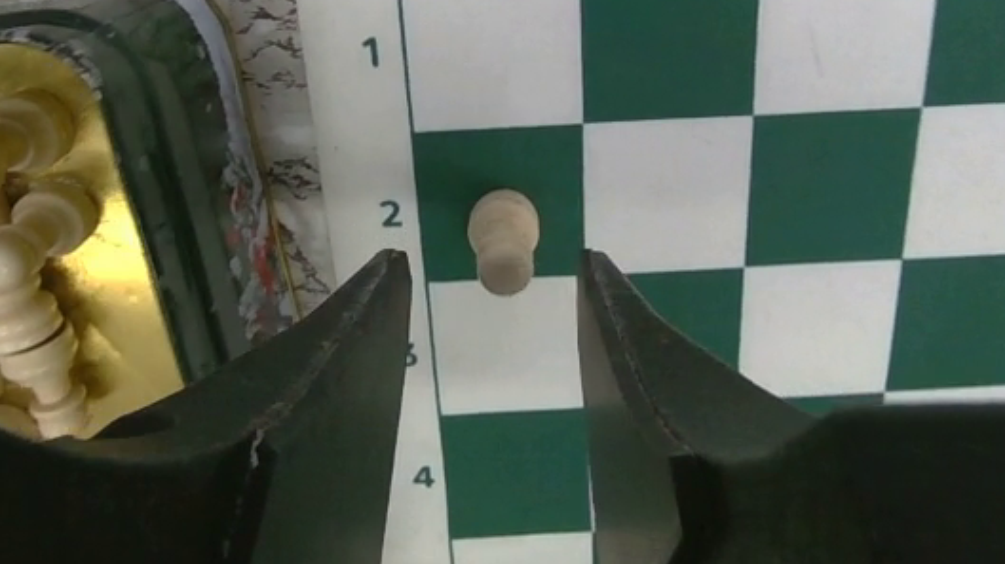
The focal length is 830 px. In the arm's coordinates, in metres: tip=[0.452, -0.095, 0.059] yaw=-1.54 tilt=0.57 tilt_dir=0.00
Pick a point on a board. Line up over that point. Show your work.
Board: at (895, 76)
Going straight down, the gripper lands at: (494, 210)
Offset right in the image ≈ 0.087 m
Offset up in the image ≈ 0.027 m
Image right, in the arm's axes = (cos(yaw), sin(yaw)) = (cos(-1.54), sin(-1.54)) = (0.031, -1.000)
Image up, in the arm's axes = (-sin(yaw), cos(yaw)) = (1.000, 0.031)
Move = offset right × image right + offset up × image up = 0.087 × (0.031, -1.000) + 0.027 × (1.000, 0.031) = (0.030, -0.086) m
Target = tip + move = (0.452, -0.095) + (0.030, -0.086) = (0.482, -0.181) m
Length of the move = √(0.030² + (-0.086)²) = 0.091 m
Lined up before moving (within 0.02 m)? 0.091 ≥ 0.02, so no
